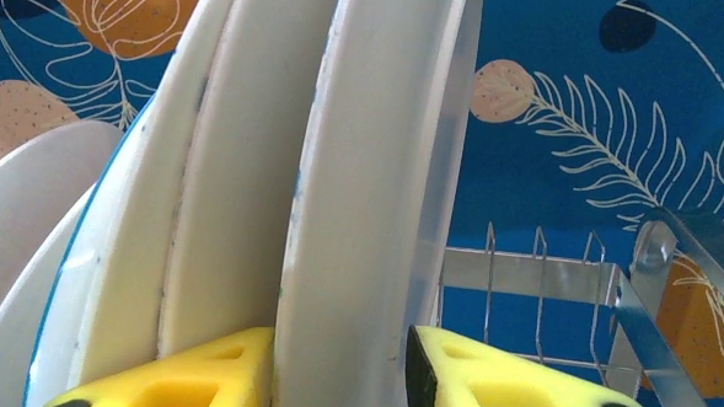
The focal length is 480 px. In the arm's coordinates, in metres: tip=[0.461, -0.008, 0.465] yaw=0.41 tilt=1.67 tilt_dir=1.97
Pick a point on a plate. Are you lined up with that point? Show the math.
Plate: pixel (380, 162)
Spot straight below the gripper: (345, 350)
Gap right in the image ~ 0.007 m
Gap up in the image ~ 0.004 m
Image right, in the arm's axes = (cos(yaw), sin(yaw)) = (cos(0.41), sin(0.41)) = (0.917, 0.399)
Image up, in the arm's axes = (-sin(yaw), cos(yaw)) = (-0.399, 0.917)
Move = gap right * image right + gap up * image up = 0.007 * (0.917, 0.399) + 0.004 * (-0.399, 0.917) = (0.005, 0.006) m
Goal = tip + move = (0.461, -0.008) + (0.005, 0.006) = (0.466, -0.002) m
Distance to move = sqrt(0.005**2 + 0.006**2) = 0.008 m
Lined up (within 0.02 m)? 0.008 < 0.02, so yes
